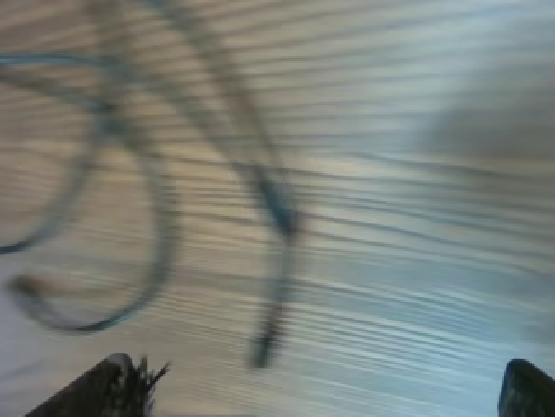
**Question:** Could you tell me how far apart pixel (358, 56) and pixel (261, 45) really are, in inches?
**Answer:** about 2 in

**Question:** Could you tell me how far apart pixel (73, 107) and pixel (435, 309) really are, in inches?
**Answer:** about 9 in

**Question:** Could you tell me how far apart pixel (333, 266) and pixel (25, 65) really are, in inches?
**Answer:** about 9 in

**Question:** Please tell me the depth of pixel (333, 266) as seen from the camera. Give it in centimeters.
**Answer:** about 28 cm

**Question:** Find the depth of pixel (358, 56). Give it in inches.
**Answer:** about 10 in

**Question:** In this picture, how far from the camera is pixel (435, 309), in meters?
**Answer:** about 0.27 m

